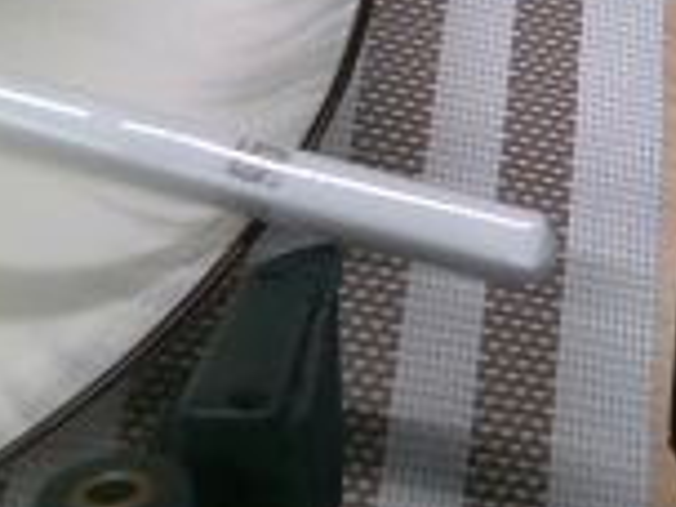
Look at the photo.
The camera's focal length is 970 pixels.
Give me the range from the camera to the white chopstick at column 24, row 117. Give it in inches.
4.8 inches
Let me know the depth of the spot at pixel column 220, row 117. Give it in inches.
5.0 inches
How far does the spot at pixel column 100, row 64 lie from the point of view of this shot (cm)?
13.5 centimetres
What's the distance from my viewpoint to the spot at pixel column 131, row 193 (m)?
0.125 metres
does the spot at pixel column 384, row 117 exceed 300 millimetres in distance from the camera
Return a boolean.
False
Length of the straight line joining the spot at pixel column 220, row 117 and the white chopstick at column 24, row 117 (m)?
0.024 metres
